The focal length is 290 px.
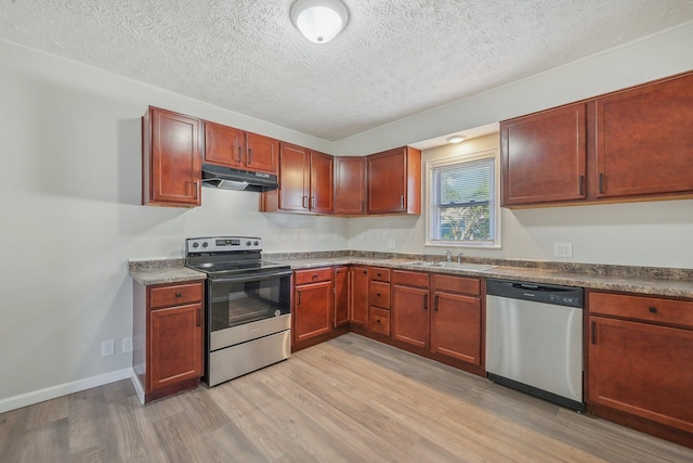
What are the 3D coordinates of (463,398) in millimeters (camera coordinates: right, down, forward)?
(917, 1302, 2275)

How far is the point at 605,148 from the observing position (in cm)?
213

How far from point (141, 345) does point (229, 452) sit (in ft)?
3.81

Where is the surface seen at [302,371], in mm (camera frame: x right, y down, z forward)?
(-410, 1306, 2725)

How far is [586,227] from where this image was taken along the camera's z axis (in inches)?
96.0

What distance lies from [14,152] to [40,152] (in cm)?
14

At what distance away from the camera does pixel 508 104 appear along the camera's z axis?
9.16ft

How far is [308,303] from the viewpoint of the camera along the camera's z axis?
10.6ft

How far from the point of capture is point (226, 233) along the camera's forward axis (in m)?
3.25

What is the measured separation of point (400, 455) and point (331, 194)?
115 inches

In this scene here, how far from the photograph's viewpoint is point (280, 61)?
7.76 ft

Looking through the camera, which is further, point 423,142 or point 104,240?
point 423,142

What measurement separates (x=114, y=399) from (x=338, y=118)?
136 inches

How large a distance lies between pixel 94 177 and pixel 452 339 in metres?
3.47

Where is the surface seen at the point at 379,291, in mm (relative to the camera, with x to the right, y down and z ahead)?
(381, 688, 3365)

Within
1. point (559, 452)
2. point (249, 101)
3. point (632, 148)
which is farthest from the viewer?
point (249, 101)

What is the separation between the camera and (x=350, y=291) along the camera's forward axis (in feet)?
12.0

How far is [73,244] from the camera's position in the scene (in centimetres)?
236

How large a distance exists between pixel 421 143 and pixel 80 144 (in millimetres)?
3246

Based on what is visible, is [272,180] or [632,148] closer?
[632,148]

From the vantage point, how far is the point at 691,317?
169 cm

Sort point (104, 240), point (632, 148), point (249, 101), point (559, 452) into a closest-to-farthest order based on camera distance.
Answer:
point (559, 452) < point (632, 148) < point (104, 240) < point (249, 101)

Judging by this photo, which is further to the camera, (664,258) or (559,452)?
(664,258)
